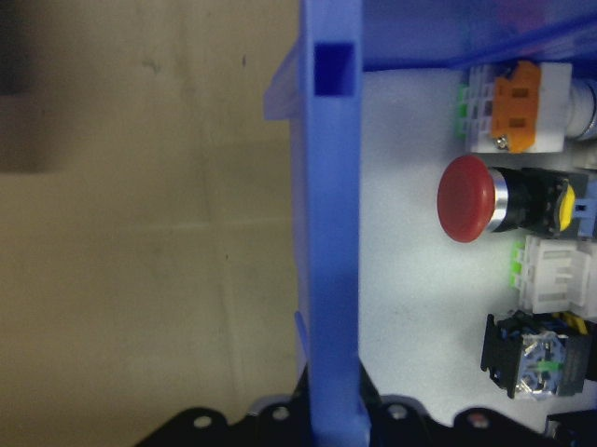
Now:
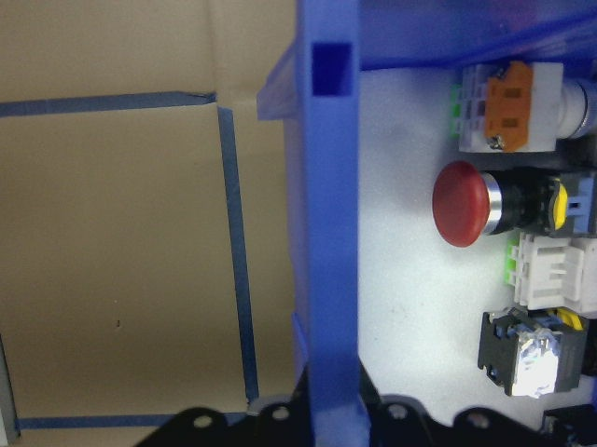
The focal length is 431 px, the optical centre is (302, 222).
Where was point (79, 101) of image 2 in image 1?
out of view
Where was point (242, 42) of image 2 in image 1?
out of view
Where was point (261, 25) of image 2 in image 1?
out of view
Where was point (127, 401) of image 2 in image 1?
out of view
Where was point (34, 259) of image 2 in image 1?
out of view
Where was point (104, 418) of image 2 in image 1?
out of view
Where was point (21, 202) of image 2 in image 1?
out of view
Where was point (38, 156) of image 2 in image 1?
out of view
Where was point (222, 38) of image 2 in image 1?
out of view
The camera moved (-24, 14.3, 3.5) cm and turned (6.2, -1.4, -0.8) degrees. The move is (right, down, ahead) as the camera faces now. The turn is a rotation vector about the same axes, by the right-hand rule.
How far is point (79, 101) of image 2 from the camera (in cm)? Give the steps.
Same point in image 1: out of view, so can't triangulate
Depth by eye ≈ 29.7 cm
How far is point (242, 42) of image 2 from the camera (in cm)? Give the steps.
Same point in image 1: out of view, so can't triangulate
Depth by eye ≈ 28.5 cm
